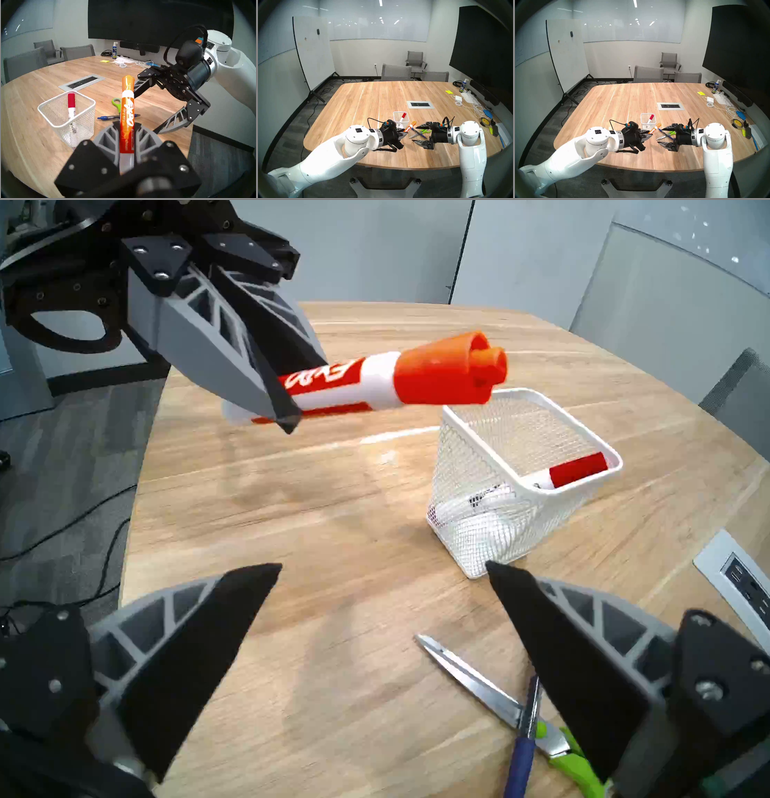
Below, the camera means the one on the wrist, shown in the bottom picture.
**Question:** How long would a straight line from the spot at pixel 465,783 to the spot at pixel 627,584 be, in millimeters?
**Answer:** approximately 214 mm

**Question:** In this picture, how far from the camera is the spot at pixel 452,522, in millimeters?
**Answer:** approximately 246 mm

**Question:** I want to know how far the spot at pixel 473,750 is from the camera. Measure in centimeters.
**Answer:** approximately 17.6 cm

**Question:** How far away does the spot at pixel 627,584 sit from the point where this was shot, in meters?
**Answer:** approximately 0.273 m

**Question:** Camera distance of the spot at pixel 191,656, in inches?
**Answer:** approximately 2.8 in

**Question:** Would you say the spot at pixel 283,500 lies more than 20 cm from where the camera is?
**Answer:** yep

